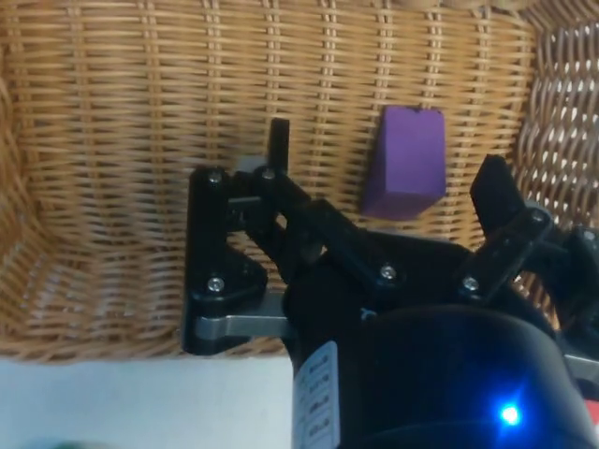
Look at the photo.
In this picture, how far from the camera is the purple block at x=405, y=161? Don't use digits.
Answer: eleven inches
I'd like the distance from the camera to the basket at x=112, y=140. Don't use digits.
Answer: eleven inches
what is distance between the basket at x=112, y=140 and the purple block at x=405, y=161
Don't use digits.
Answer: five inches
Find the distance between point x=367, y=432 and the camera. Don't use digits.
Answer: four inches
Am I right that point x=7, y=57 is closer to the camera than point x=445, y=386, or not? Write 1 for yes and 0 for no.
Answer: 0
